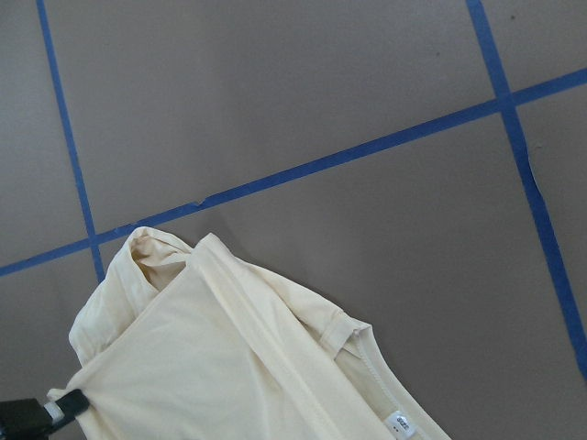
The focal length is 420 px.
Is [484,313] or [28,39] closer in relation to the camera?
[484,313]

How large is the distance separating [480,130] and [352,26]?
0.430 feet

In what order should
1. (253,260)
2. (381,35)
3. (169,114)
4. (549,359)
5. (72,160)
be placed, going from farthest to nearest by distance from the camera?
(72,160) > (169,114) > (253,260) > (381,35) > (549,359)

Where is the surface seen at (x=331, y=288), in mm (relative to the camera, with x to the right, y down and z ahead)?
(30, 57, 347)

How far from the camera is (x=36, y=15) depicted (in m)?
0.46

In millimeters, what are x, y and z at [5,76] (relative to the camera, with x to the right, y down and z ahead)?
(-323, -159, 473)

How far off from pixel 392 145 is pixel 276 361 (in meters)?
0.19

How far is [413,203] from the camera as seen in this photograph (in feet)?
1.07

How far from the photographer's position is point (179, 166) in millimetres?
395

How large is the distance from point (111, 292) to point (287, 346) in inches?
7.35

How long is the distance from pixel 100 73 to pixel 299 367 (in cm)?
34.4

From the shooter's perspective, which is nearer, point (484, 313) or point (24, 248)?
point (484, 313)

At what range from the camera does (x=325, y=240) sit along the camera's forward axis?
0.35m

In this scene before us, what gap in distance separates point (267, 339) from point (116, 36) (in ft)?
1.08

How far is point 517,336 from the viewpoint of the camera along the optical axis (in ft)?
0.99

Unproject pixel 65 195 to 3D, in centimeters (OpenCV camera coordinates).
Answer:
(-23.9, -2.4, 44.1)

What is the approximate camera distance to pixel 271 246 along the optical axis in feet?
1.20

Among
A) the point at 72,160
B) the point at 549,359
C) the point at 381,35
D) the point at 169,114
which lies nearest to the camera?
the point at 549,359

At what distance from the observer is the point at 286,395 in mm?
331

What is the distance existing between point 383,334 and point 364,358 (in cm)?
2.5

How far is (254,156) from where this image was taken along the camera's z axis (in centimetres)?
37.0

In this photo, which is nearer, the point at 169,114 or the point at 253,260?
the point at 253,260

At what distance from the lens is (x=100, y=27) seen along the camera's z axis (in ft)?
1.41
